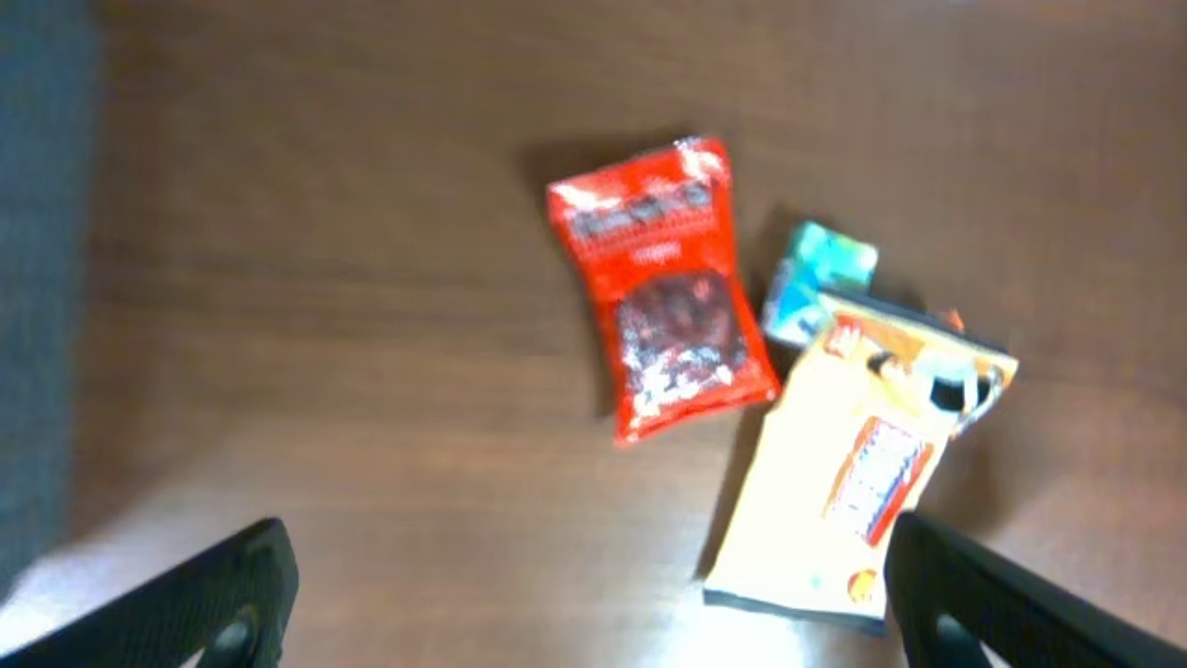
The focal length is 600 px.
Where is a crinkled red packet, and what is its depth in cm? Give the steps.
Location: (640, 214)
Edge pixels: (630, 162), (707, 410)
Apparent size = √((707 - 630)² + (410 - 162)²) = 260 px
Physical size ≈ 15.7 cm
Distance from the camera = focal length × physical size / apparent size = 600 × 15.7 / 260 = 36.2 cm
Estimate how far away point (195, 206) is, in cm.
33.5
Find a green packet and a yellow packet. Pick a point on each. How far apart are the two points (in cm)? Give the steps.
Green packet: at (829, 260), depth ≈ 38.3 cm
Yellow packet: at (896, 381), depth ≈ 36.2 cm
Offset across the image ≈ 8.2 cm
Depth offset = 38.3 - 36.2 = 2.1 cm
Total distance = √(offset across the image² + depth offset²) = √(8.2² + 2.1²) = 8.5 cm
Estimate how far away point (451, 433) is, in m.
0.369
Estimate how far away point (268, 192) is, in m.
0.342
